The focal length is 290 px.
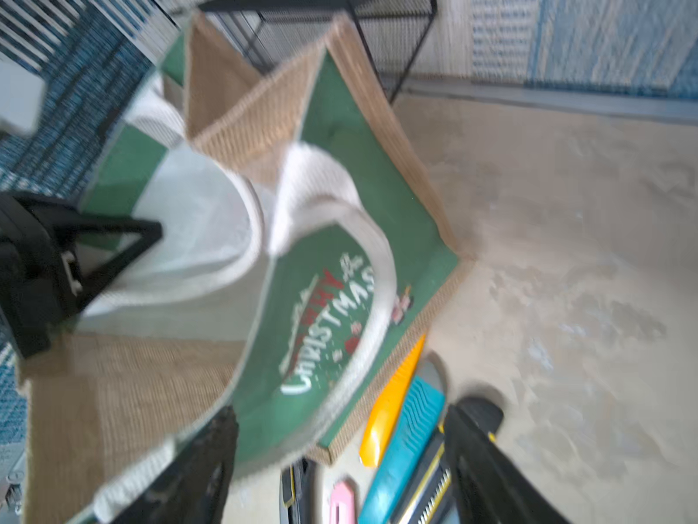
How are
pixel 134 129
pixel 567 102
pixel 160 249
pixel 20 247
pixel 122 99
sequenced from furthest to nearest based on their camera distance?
pixel 122 99 → pixel 567 102 → pixel 160 249 → pixel 134 129 → pixel 20 247

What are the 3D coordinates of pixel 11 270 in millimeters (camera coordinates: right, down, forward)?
(-179, 4, 150)

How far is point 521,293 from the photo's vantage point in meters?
0.29

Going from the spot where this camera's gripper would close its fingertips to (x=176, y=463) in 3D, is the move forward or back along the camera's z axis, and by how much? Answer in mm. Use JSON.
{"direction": "back", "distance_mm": 26}

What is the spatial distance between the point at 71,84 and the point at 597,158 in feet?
2.28

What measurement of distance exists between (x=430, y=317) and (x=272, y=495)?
0.841 ft

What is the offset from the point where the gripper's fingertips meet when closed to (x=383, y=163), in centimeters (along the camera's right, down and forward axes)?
(2.2, -10.2, 7.2)

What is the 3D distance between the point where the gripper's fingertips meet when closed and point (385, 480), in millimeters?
233

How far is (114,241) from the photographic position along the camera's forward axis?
219 mm

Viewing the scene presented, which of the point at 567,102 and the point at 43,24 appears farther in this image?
the point at 43,24

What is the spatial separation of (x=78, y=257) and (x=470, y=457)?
0.26 meters

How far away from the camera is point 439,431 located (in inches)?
10.64

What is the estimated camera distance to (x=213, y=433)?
3.11 inches

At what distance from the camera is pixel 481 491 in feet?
0.23

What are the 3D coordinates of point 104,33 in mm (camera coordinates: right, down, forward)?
(-371, -323, 432)

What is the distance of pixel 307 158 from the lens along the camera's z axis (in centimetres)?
10.3

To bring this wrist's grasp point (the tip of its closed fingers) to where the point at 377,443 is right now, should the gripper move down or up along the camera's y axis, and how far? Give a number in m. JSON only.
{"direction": "down", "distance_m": 0.116}

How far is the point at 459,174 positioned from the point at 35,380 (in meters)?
0.40

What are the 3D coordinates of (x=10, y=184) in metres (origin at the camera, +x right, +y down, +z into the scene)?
(-0.494, -0.105, 0.412)

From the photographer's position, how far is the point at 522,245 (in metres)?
0.31

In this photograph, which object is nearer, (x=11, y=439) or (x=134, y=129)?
(x=134, y=129)

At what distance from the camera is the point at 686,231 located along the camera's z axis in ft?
0.85

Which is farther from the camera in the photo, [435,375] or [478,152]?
[478,152]

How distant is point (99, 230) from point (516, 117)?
1.408 ft

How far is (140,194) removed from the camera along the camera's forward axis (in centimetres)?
22.6

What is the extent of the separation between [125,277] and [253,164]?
16.0 cm

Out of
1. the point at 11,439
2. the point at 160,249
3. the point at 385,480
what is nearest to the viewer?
the point at 160,249
